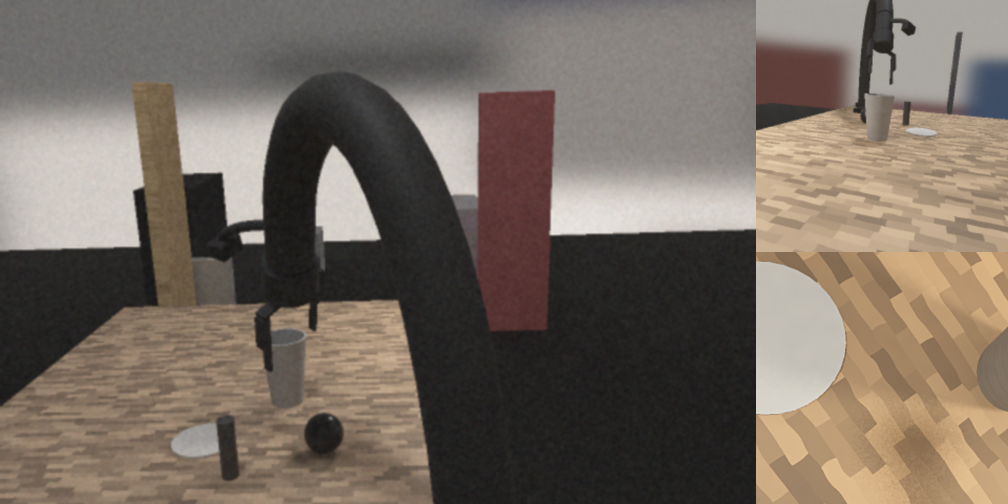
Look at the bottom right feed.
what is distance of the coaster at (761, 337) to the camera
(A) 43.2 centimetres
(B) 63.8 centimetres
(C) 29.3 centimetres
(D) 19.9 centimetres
(C) 29.3 centimetres
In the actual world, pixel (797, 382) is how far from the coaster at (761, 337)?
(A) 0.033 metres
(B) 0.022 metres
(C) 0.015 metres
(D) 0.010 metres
(A) 0.033 metres
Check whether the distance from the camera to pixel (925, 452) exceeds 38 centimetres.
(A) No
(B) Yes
(A) No
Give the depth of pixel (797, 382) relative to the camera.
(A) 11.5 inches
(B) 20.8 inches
(A) 11.5 inches
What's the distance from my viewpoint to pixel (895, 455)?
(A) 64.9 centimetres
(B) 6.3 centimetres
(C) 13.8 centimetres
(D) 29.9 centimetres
(D) 29.9 centimetres
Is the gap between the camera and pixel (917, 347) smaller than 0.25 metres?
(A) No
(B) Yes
(A) No
